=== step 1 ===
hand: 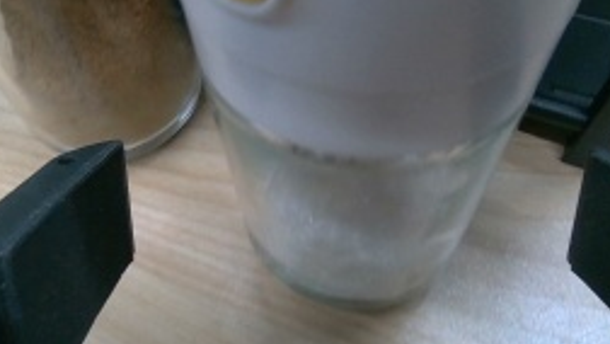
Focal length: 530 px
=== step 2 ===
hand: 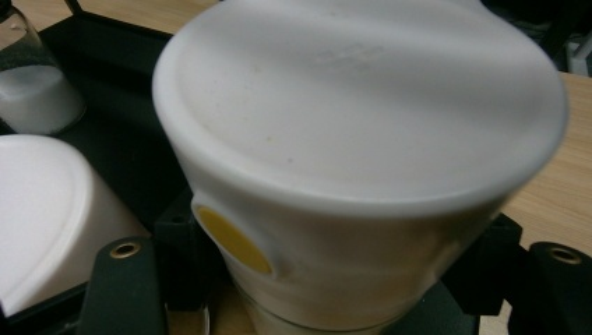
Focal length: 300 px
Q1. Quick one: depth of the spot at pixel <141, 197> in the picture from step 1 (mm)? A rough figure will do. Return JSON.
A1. {"estimate_mm": 126}

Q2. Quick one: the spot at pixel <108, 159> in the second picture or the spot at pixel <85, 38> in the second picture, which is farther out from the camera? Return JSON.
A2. {"estimate": "spot at pixel <85, 38> in the second picture"}

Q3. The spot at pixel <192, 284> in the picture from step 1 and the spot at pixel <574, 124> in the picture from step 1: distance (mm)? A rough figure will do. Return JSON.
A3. {"estimate_mm": 89}

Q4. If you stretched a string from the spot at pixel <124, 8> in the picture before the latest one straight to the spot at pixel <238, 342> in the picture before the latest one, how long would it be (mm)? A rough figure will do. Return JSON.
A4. {"estimate_mm": 68}

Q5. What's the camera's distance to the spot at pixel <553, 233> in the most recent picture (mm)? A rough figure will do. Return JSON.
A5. {"estimate_mm": 198}

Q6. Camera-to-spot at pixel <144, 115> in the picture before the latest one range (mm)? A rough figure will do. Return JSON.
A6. {"estimate_mm": 115}

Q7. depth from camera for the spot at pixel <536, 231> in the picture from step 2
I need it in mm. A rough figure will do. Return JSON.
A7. {"estimate_mm": 199}

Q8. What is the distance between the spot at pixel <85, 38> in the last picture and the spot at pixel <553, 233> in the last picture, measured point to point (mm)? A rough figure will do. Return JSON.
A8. {"estimate_mm": 484}

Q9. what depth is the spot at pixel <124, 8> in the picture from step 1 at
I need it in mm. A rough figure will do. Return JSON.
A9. {"estimate_mm": 90}

